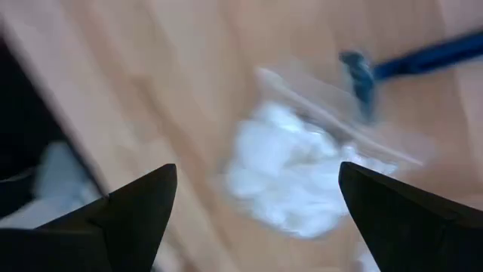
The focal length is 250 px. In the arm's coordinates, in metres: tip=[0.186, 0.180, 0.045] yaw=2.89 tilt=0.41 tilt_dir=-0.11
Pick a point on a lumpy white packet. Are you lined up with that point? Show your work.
Lumpy white packet: at (290, 170)
Going straight down, the gripper lands at: (280, 148)
Error right in the picture ≈ 0.006 m
Error up in the picture ≈ -0.013 m
Picture right, in the arm's axes = (cos(yaw), sin(yaw)) = (cos(2.89), sin(2.89)) = (-0.969, 0.249)
Picture up, in the arm's axes = (-sin(yaw), cos(yaw)) = (-0.249, -0.969)
Move = error right * picture right + error up * picture up = 0.006 * (-0.969, 0.249) + (-0.013) * (-0.249, -0.969) = (-0.003, 0.014) m
New position = tip + move = (0.186, 0.180) + (-0.003, 0.014) = (0.183, 0.194) m
Distance to move = sqrt((-0.003)^2 + 0.014^2) = 0.014 m
Lined up (within 0.02 m)? 0.014 < 0.02, so yes
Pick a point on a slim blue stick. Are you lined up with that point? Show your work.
Slim blue stick: at (408, 58)
Going straight down, the gripper lands at: (280, 148)
Error right in the picture ≈ 0.052 m
Error up in the picture ≈ 0.047 m
Picture right, in the arm's axes = (cos(yaw), sin(yaw)) = (cos(2.89), sin(2.89)) = (-0.969, 0.249)
Picture up, in the arm's axes = (-sin(yaw), cos(yaw)) = (-0.249, -0.969)
Move = error right * picture right + error up * picture up = 0.052 * (-0.969, 0.249) + 0.047 * (-0.249, -0.969) = (-0.062, -0.033) m
New position = tip + move = (0.186, 0.180) + (-0.062, -0.033) = (0.124, 0.147) m
Distance to move = sqrt((-0.062)^2 + (-0.033)^2) = 0.070 m
Lined up (within 0.02 m)? 0.070 >= 0.02, so no
